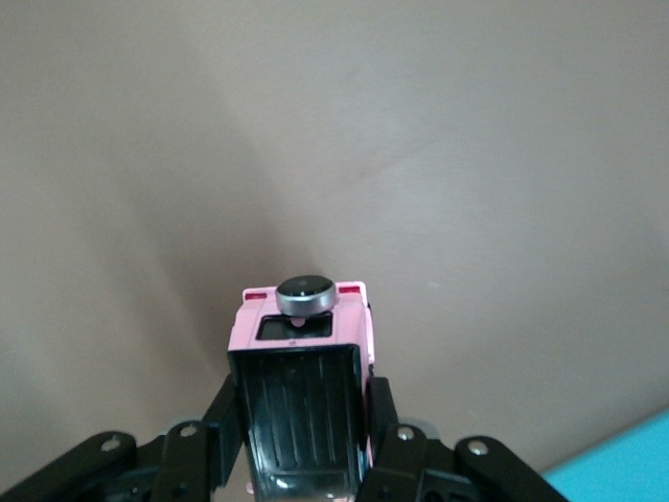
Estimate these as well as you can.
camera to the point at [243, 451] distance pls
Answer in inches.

9.6 in

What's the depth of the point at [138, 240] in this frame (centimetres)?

23.5 cm

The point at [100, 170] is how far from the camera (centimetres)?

23.1 cm

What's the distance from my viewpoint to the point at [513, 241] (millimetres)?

244 mm

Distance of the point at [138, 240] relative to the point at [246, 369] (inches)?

5.7 in

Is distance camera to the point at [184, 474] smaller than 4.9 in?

yes

